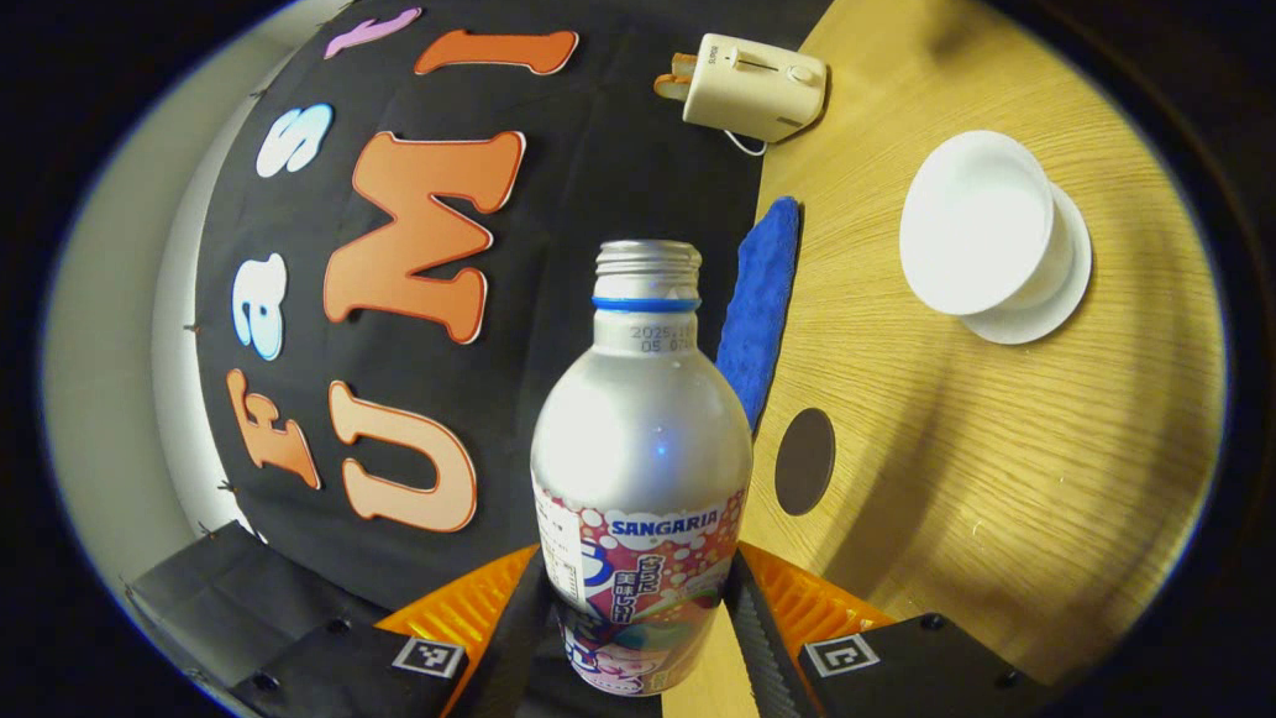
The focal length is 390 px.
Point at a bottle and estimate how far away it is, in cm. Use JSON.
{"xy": [642, 451], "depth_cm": 8.6}
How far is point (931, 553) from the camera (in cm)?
13.3
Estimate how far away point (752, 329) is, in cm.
42.1
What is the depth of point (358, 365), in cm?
53.3
